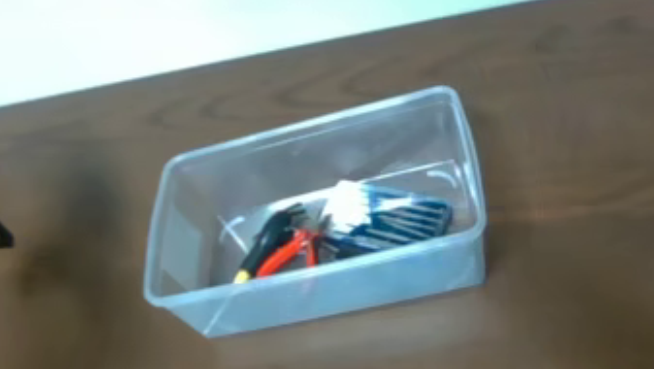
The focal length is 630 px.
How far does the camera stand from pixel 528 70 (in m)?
0.736

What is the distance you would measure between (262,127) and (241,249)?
18.9cm

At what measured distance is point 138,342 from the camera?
0.670m

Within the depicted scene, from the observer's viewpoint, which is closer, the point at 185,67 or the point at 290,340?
the point at 290,340

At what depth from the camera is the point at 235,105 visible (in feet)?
2.863

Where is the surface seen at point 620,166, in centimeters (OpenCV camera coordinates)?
(28.8, -1.8, 61.2)

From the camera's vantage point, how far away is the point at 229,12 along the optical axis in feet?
2.876

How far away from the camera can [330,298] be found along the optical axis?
1.881 ft

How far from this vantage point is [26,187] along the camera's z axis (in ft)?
3.006

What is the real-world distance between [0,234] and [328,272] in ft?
1.112

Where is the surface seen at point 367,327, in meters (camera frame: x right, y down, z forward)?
(0.039, 0.137, 0.592)

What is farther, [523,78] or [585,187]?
[523,78]

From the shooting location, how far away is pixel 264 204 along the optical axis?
0.734 metres

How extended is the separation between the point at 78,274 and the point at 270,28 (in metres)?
0.412

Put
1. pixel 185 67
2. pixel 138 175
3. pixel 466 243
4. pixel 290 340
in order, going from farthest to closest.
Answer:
pixel 185 67 > pixel 138 175 > pixel 290 340 > pixel 466 243

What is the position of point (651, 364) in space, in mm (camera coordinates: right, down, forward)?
(260, 143, 484)

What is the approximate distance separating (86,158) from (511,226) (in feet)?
1.996

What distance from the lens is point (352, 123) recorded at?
0.650m

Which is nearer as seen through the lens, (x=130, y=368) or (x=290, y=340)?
(x=290, y=340)

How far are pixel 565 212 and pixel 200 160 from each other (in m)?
0.374

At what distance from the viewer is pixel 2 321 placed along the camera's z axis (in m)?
0.758

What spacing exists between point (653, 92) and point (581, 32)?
0.425 ft

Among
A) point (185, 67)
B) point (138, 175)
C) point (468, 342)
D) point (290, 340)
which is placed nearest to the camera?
point (468, 342)
